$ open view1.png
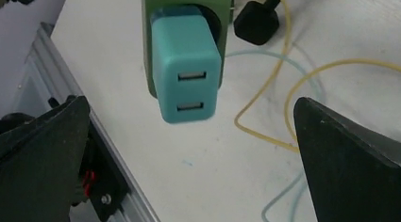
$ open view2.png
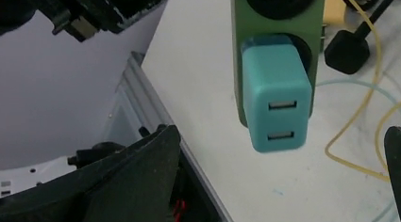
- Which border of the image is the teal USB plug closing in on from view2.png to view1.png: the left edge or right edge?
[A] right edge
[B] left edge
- [B]
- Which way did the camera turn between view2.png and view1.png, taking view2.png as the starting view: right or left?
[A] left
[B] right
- [B]
